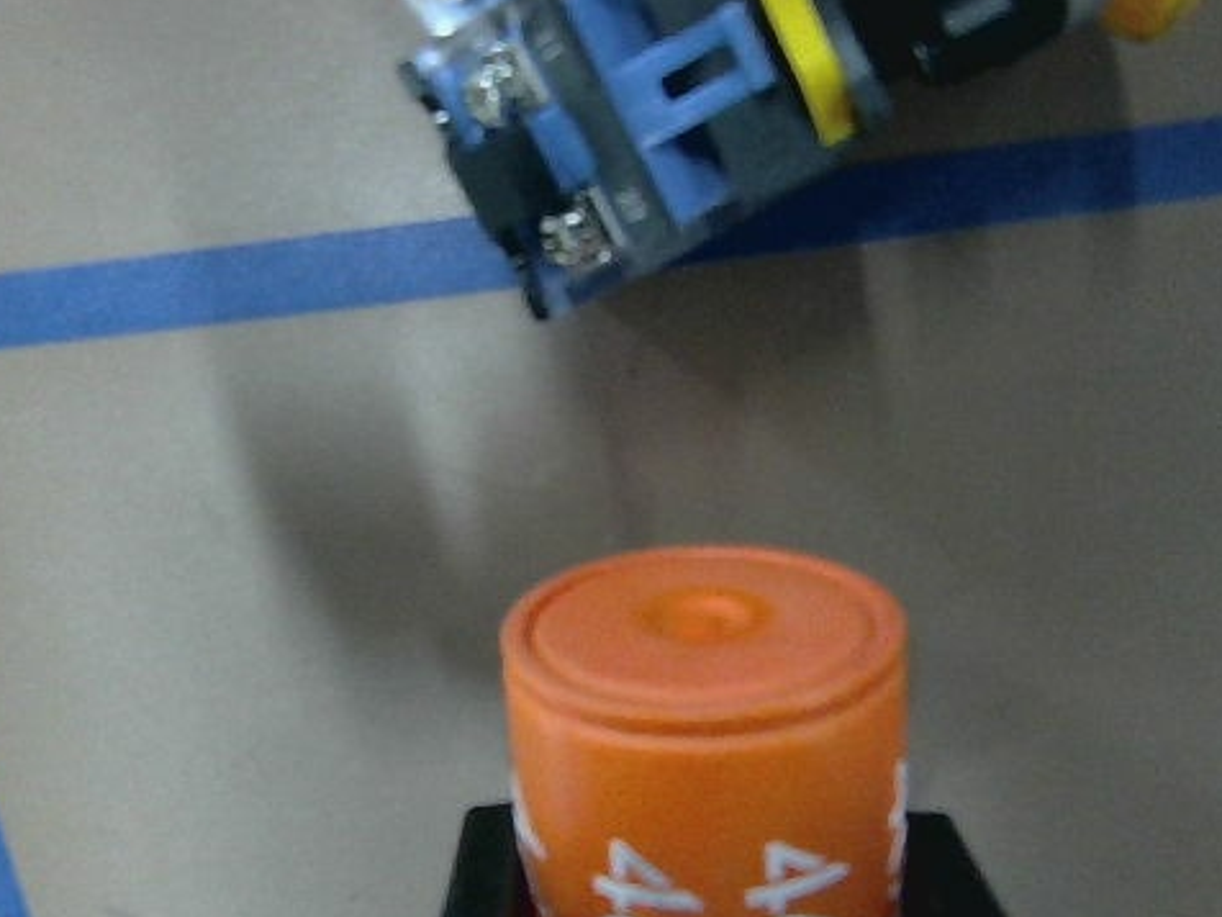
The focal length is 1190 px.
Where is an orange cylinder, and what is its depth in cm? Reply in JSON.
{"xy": [709, 694], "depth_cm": 12.2}
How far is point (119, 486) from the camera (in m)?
0.16
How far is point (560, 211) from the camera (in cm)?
12.0
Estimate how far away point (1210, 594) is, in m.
0.17
